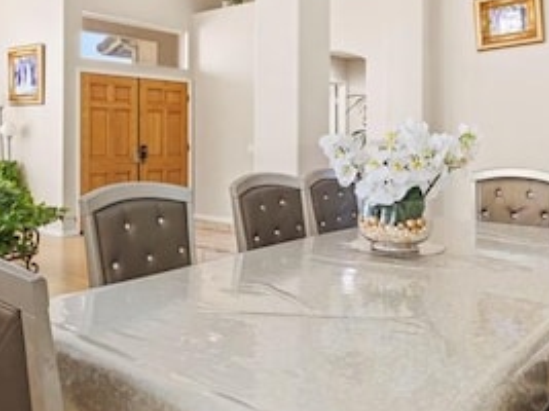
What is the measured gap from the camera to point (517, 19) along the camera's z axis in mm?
5265

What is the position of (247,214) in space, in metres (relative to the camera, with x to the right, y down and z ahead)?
(-0.12, 0.03, 2.49)

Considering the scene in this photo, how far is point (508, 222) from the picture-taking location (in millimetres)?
3124

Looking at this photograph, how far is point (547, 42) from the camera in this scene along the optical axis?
16.9ft

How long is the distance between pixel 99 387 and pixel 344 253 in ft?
3.88

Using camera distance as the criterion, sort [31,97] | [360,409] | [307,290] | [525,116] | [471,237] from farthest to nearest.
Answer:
[31,97], [525,116], [471,237], [307,290], [360,409]

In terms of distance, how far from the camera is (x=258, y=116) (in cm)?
416

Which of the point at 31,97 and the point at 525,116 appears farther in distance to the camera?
the point at 31,97

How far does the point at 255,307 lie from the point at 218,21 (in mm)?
6641

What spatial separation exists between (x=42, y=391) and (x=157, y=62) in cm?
773

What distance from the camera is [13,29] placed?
22.4ft

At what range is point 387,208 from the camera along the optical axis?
6.77ft

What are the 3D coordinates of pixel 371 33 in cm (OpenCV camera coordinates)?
(99, -179, 601)

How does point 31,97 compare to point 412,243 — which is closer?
point 412,243

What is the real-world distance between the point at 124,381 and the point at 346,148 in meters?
1.26

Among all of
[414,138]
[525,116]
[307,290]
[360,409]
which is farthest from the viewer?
[525,116]

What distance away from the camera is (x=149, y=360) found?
1081mm

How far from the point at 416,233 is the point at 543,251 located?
0.49 meters

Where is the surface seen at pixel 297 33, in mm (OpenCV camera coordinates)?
(148, -1168, 3906)

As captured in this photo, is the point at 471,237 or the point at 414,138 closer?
the point at 414,138

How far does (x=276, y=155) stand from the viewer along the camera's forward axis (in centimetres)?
410

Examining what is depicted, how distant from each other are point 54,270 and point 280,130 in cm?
228

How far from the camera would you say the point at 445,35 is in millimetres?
5721
